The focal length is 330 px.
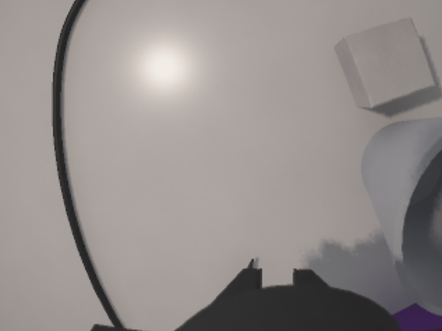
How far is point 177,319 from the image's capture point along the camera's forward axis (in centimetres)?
23.2

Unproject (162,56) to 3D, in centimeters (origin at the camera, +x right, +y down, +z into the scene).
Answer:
(-3.6, -6.7, 19.4)

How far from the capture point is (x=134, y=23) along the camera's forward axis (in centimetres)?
19.3

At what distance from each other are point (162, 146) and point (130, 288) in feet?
0.368

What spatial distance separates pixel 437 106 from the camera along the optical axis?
0.170 meters

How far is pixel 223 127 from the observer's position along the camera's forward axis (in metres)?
0.197

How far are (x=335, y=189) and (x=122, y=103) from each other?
144 millimetres

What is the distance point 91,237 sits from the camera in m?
0.230

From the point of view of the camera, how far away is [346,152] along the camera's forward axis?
186 mm

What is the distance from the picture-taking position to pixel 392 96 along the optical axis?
14.1 centimetres

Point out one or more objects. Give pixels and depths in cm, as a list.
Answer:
- cube (383,62): 13.9 cm

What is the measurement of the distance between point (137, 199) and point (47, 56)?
4.80 inches

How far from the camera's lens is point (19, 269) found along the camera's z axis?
0.834 feet

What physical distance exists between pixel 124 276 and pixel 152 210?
0.199 ft

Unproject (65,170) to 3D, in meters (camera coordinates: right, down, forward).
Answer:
(-0.111, 0.002, 0.218)
